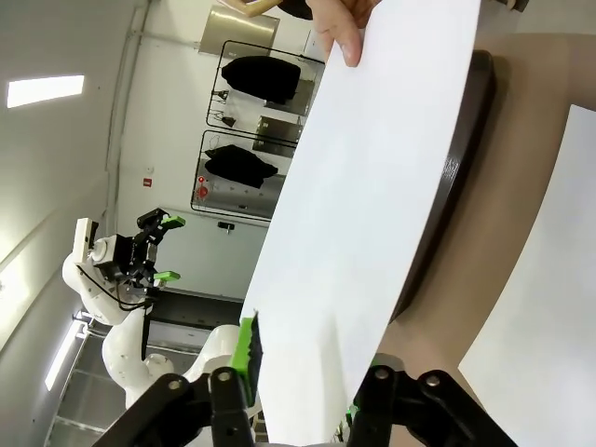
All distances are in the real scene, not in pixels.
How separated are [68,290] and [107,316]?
3.276 m

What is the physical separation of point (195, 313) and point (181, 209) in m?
1.644

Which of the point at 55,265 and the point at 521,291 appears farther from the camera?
the point at 55,265

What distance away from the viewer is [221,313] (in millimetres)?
4957

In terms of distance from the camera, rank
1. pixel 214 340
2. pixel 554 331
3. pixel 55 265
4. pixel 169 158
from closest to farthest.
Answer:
1. pixel 554 331
2. pixel 214 340
3. pixel 55 265
4. pixel 169 158

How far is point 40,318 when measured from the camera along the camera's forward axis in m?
2.388

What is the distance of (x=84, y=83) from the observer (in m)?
2.480

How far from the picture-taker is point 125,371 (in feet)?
2.484

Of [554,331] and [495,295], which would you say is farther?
[495,295]

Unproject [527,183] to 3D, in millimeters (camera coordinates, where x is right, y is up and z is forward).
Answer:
(226, 48, 278)

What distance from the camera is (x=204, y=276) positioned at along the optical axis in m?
4.726

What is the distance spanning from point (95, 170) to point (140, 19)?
1.835m

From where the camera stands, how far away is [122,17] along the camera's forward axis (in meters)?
2.694

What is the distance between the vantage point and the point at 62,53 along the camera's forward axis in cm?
194.3

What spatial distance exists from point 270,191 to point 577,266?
13.838ft

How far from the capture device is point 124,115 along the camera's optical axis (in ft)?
11.714

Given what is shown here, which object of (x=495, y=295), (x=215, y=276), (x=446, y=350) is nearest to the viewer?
(x=495, y=295)

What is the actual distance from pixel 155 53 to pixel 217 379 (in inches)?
165.74

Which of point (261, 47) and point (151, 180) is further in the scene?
point (151, 180)

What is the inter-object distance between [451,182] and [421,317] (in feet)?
0.599

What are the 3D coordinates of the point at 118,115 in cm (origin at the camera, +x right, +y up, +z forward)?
(-213.7, 137.8, 340.9)

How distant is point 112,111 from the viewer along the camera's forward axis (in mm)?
3294

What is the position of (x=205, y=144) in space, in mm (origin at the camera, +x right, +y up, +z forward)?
(-1158, 1078, 3926)
